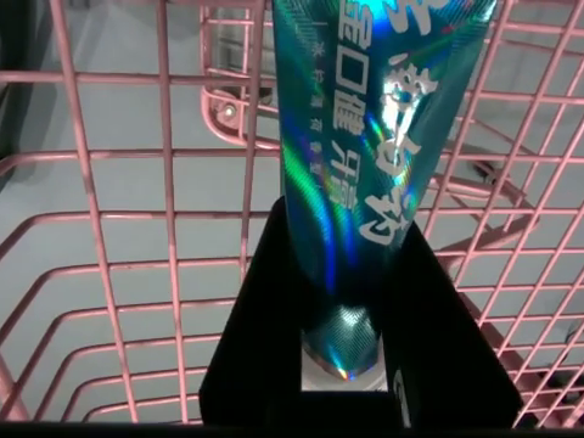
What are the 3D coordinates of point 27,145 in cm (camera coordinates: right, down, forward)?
(-50.8, -14.1, 76.4)

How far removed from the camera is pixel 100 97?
68.5 centimetres

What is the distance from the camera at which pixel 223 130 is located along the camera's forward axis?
0.694 meters

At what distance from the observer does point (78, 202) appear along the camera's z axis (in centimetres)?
82.6

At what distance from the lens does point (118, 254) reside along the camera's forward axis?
861 millimetres

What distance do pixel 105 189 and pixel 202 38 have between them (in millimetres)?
374

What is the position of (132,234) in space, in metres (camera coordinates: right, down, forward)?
(-0.335, 0.033, 0.825)

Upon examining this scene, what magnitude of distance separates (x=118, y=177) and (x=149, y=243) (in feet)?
0.506

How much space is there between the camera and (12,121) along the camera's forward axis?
72.4 centimetres

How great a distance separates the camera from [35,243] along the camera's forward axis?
875 millimetres

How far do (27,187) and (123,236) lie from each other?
0.216 meters

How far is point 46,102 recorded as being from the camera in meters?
0.724

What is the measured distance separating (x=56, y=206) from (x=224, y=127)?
420mm

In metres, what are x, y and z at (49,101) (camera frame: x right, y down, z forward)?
(-0.440, -0.212, 0.721)

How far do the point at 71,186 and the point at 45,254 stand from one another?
19.8 centimetres

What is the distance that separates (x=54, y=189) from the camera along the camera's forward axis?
2.693 feet

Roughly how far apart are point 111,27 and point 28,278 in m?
0.629

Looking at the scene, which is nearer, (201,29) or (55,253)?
(201,29)

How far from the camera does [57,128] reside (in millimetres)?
755
